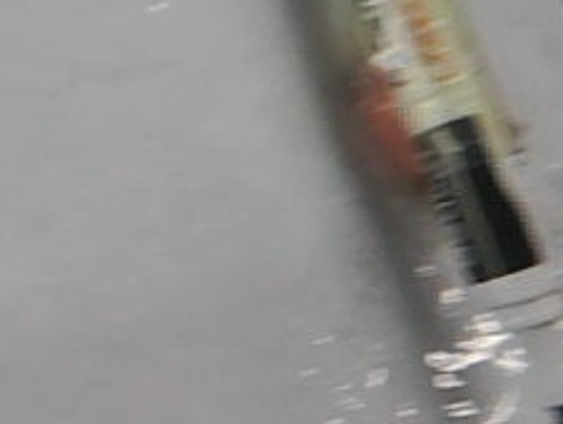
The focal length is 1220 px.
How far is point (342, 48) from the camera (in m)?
0.223
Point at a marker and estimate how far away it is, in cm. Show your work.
Position in the image: (439, 125)
Edges: (357, 102), (481, 58)
Apparent span = √((481 − 357)² + (102 − 58)²) = 132 px
Real span ≈ 2.3 cm
Distance = focal length × real span / apparent span = 1220 × 2.3 / 132 = 21.3 cm
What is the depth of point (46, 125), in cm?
19.3
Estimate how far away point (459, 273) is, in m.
0.222
